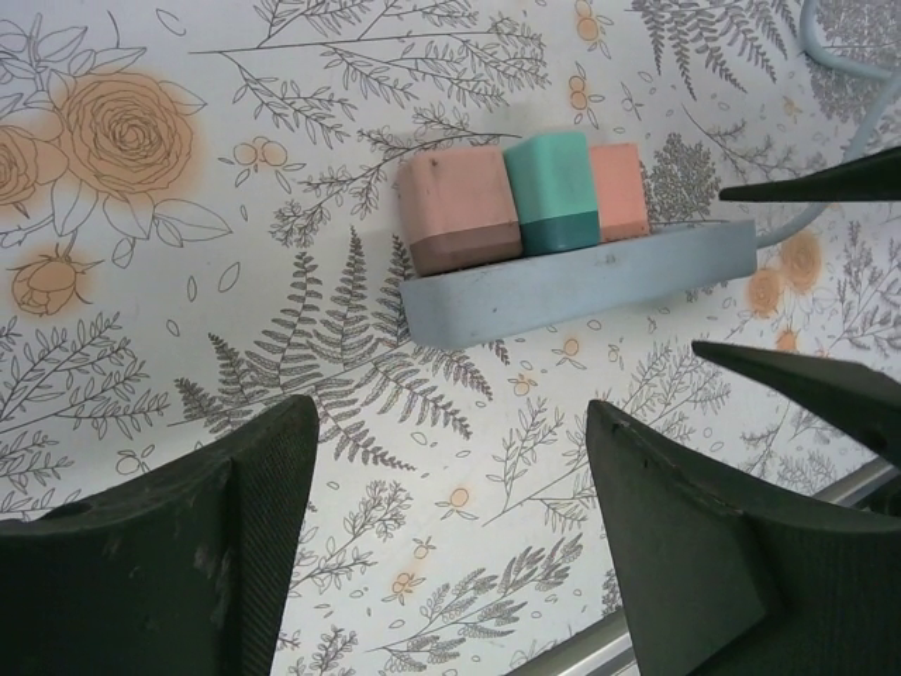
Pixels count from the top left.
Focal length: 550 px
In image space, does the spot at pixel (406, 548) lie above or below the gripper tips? below
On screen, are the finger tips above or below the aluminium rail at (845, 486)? above
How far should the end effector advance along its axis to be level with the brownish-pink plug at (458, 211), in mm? approximately 91 mm
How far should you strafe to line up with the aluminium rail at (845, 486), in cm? right 26.6 cm
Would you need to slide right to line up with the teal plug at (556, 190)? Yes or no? yes
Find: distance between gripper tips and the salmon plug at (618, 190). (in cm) approximately 14.5 cm
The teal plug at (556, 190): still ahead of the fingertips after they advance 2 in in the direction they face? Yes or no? yes
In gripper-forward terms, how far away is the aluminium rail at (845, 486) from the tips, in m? approximately 0.082 m
